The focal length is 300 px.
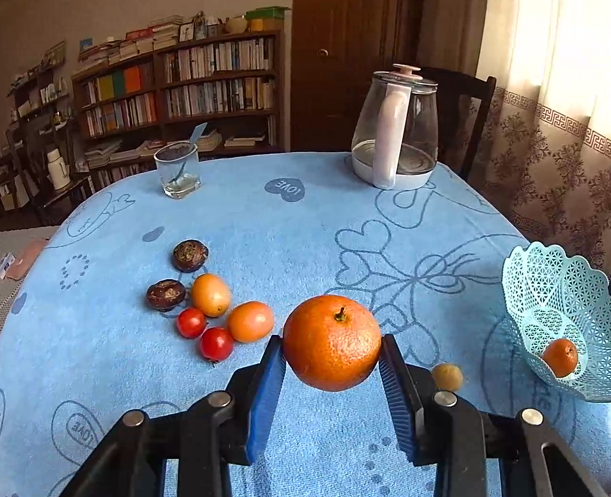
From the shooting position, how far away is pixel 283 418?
197 millimetres

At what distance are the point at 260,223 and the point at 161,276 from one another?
0.14m

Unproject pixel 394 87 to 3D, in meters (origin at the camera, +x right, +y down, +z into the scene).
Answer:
(0.123, -0.236, 0.373)

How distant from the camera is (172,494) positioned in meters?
0.13

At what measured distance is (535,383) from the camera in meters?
0.19

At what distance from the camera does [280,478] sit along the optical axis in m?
0.16

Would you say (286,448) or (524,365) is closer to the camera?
(286,448)

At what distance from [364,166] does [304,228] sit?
0.551ft

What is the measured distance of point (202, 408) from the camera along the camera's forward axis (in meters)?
0.07

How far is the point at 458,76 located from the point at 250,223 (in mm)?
1134

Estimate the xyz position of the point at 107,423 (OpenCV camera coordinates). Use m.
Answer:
(-0.172, 0.142, 0.176)

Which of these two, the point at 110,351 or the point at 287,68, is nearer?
the point at 110,351

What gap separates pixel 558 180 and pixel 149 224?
1075 mm

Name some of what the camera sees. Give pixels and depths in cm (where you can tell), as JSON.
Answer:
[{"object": "glass kettle", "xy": [395, 134]}, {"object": "small yellowish fruit", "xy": [447, 376], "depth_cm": 19.6}, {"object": "light blue lattice basket", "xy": [572, 286], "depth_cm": 25.9}, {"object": "dark chair", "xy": [478, 130], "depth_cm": 98.7}, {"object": "drinking glass", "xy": [177, 169]}, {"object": "large orange tangerine", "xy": [331, 342], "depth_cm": 9.8}]

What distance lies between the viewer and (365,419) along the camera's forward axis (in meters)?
0.19

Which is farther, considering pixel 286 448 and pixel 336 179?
pixel 336 179

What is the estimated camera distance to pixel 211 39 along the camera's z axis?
1.41 m

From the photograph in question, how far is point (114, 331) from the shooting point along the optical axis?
0.25 m
